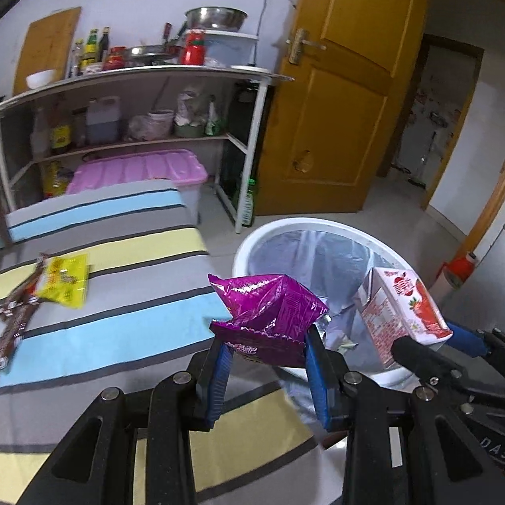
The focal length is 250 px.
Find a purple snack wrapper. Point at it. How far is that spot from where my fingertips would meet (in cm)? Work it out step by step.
Where the fingertips would meet: at (268, 330), depth ≈ 13.1 cm
Purple snack wrapper: at (272, 311), depth ≈ 10.2 cm
Forward = object depth − fingertip depth = 10.2 − 13.1 = -2.9 cm
Right of the fingertips ≈ 0.2 cm
Down from the fingertips ≈ -1.6 cm
Total distance = √(forward² + right² + down²) = √((-2.9)² + 0.2² + (-1.6)²) = 3.3 cm
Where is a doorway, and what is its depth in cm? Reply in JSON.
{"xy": [434, 109], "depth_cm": 224.1}
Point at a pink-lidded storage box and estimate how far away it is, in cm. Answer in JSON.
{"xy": [179, 167], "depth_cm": 84.6}
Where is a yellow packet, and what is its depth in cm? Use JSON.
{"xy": [62, 282], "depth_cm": 16.0}
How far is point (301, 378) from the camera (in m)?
0.181
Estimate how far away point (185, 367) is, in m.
0.161
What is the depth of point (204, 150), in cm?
119.2
